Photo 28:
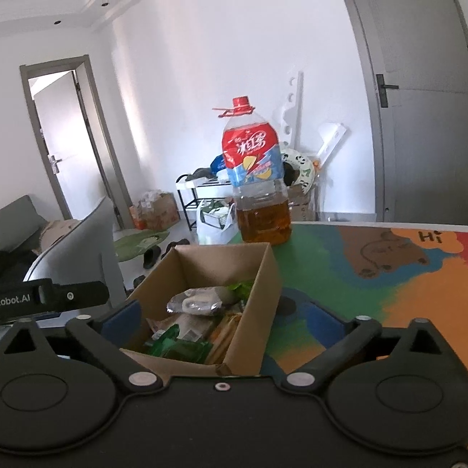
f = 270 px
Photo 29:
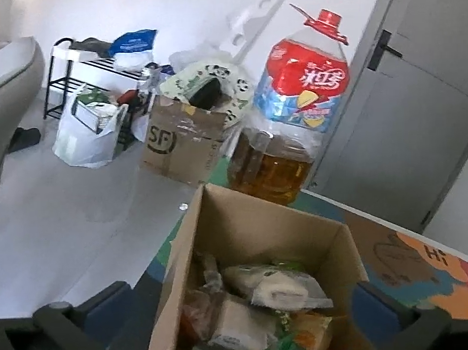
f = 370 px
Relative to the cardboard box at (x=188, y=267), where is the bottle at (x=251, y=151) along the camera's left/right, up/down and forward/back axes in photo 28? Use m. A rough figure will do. 0.11 metres to the right / 0.20 metres up / 0.04 metres forward.
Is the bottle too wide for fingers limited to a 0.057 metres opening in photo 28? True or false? True.
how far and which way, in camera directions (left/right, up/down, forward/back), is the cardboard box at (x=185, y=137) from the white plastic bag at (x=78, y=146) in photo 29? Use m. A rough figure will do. 0.53 metres to the right / 0.05 metres up / 0.13 metres forward.
